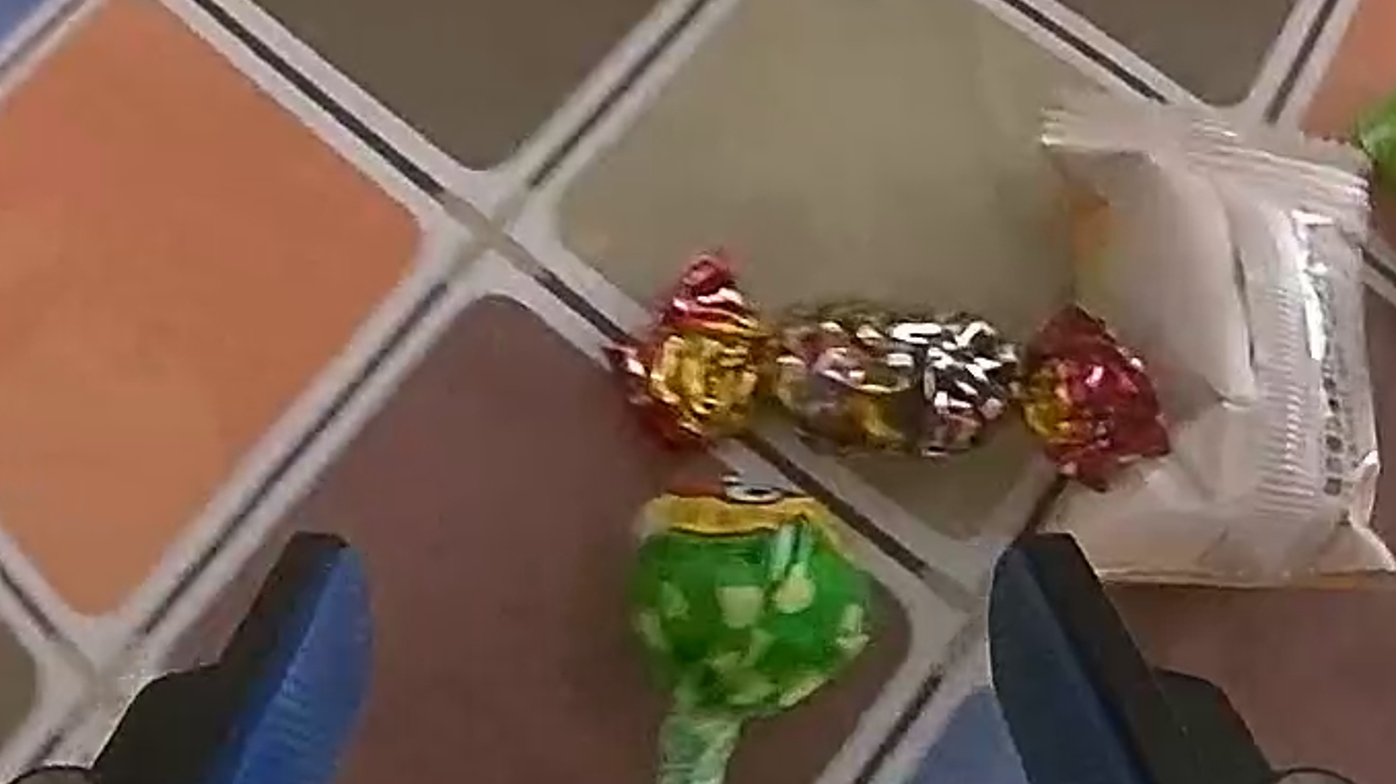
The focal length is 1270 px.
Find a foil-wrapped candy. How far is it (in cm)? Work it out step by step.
Location: (849, 373)
Opposite edges: (619, 343), (1156, 395)
Apparent size = sqrt((1156 - 619)^2 + (395 - 343)^2) = 540 px
True size ≈ 6.1 cm
Depth = focal length * true size / apparent size = 1270 * 6.1 / 540 = 14.3 cm
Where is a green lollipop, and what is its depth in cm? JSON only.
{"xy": [746, 603], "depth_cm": 11.9}
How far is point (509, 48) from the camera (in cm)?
17.0
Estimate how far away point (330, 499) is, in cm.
14.5
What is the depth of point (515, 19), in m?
0.17
